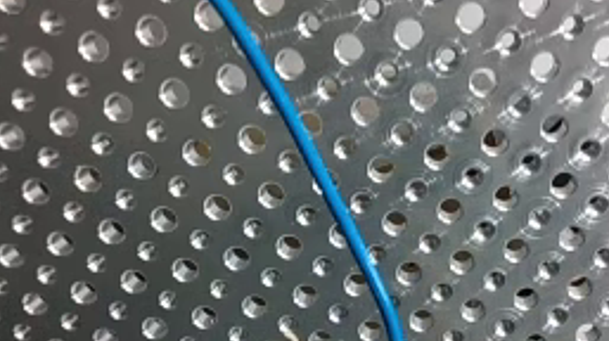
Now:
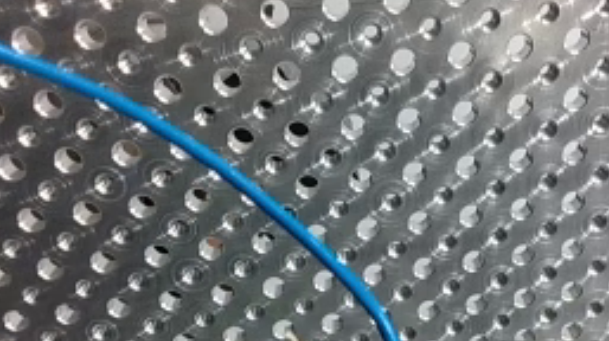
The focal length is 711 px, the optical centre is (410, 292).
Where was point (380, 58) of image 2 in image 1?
out of view
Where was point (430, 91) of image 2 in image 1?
out of view
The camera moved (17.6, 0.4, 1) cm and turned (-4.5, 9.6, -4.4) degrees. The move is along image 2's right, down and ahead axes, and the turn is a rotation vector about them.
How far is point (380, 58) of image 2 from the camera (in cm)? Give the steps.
In image 1: out of view, so can't triangulate
Depth ≈ 24.4 cm
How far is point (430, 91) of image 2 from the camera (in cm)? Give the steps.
In image 1: out of view, so can't triangulate
Depth ≈ 25.1 cm
